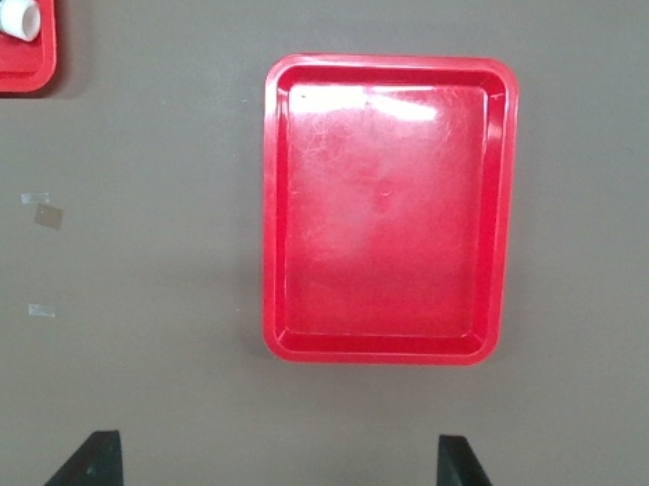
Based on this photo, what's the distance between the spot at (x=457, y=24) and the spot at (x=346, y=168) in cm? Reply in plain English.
The spot at (x=346, y=168) lies at a distance from the spot at (x=457, y=24) of about 19.4 cm.
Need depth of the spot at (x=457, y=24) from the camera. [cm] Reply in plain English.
The image puts the spot at (x=457, y=24) at a depth of 57.7 cm.
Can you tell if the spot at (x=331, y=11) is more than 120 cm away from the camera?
No
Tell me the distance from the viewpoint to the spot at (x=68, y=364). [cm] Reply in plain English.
The spot at (x=68, y=364) has a depth from the camera of 63.5 cm.
